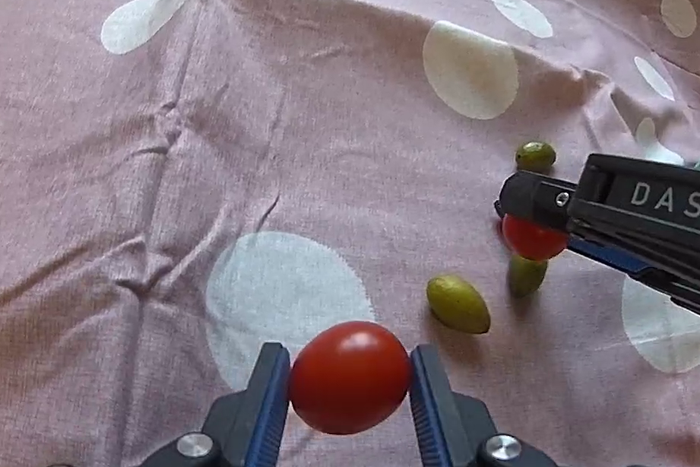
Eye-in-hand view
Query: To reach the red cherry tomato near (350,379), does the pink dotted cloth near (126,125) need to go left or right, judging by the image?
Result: Right.
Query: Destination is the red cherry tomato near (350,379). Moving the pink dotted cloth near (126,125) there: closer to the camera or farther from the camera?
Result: Closer.
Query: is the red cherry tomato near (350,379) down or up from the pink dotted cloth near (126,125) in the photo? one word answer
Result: Down.
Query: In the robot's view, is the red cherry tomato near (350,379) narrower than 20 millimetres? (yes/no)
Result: No.
